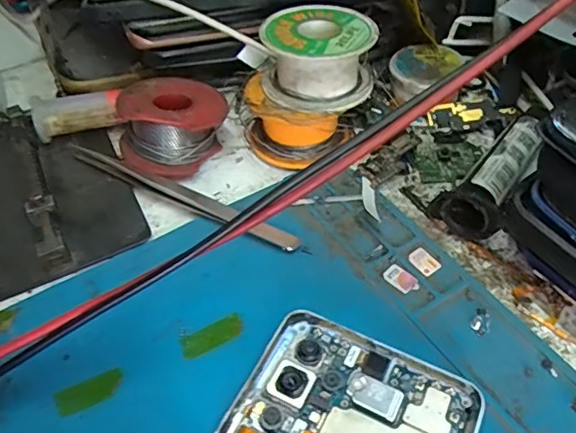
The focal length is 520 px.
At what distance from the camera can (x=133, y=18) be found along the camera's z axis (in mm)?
276

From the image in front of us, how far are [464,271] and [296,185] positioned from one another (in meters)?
0.092

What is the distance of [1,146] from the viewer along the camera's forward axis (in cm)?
27.4

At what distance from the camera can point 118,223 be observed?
0.776ft

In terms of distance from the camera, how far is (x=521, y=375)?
7.13 inches

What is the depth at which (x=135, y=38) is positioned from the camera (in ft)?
0.889

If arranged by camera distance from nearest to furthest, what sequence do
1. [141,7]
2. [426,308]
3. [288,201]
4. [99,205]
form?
1. [288,201]
2. [426,308]
3. [99,205]
4. [141,7]

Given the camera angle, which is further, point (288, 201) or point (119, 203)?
point (119, 203)

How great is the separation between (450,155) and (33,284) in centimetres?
19.9

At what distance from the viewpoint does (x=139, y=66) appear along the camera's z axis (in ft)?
0.967

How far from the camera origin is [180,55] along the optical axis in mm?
283

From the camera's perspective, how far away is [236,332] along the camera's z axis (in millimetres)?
196

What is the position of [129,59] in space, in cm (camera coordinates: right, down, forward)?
(-8.9, -8.8, 29.0)

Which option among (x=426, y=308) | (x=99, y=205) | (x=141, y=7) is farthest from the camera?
(x=141, y=7)

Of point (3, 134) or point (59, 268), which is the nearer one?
point (59, 268)

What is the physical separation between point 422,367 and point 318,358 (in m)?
0.036

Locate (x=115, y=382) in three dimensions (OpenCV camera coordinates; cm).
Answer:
(-6.2, 6.0, 18.5)

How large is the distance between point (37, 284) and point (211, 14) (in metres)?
0.171

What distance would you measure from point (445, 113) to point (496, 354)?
13.4 cm

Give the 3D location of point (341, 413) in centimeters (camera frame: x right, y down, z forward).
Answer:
(1.7, 6.4, 16.8)

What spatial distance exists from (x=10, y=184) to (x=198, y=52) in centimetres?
12.0

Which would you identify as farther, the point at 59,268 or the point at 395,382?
the point at 59,268

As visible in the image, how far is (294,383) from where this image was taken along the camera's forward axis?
6.86 inches
